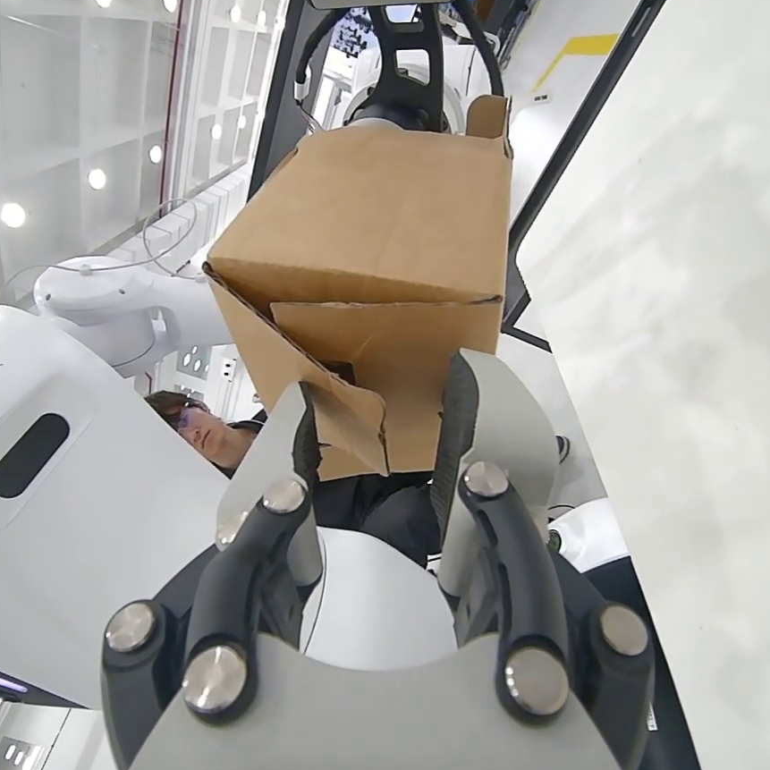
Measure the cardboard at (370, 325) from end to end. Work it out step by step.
True size ≈ 13.2 cm
Edge pixels: (351, 127), (385, 473)
Size in pixels = √((385 - 351)² + (473 - 127)²) = 348 px
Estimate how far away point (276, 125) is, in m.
0.821
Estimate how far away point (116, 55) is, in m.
3.828
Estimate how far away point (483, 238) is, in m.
0.124
